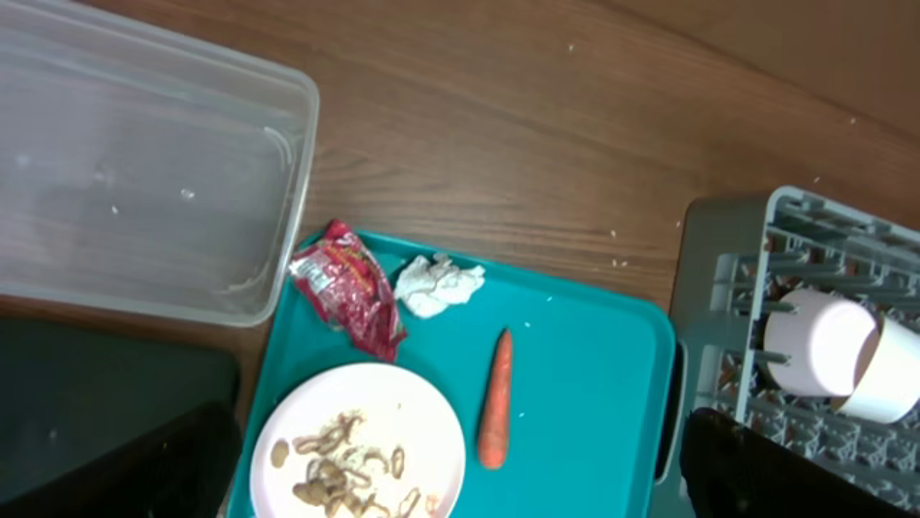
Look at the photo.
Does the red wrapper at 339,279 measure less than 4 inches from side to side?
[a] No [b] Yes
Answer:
[b] Yes
